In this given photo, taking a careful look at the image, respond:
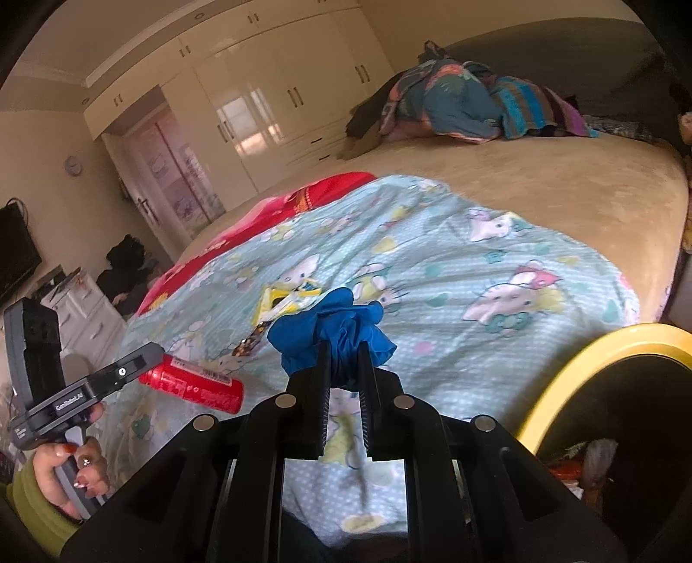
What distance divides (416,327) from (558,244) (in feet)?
0.723

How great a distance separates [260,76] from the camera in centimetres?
201.4

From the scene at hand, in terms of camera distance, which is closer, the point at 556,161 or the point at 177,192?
the point at 556,161

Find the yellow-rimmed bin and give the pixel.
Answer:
(575, 376)

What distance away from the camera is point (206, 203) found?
125.52 inches

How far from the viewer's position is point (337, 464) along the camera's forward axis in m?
0.184

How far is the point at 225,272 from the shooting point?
593 millimetres

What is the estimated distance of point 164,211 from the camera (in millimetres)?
2823

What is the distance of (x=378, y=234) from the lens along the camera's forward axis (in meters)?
0.429

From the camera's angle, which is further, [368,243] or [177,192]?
[177,192]

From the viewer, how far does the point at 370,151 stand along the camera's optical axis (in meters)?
1.434

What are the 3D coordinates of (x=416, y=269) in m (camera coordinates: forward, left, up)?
(0.328, -0.091, 0.018)

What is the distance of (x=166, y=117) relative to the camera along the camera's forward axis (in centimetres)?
240.7

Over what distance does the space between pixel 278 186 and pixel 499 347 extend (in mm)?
1684

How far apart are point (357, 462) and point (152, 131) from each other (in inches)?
160.04

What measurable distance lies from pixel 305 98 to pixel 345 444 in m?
2.966

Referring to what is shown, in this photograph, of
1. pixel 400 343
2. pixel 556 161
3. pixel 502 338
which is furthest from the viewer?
pixel 556 161

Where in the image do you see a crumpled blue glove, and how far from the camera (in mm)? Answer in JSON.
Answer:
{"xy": [332, 329], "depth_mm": 126}

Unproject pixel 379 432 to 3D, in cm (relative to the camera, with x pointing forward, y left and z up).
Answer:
(6.5, -1.0, -4.1)
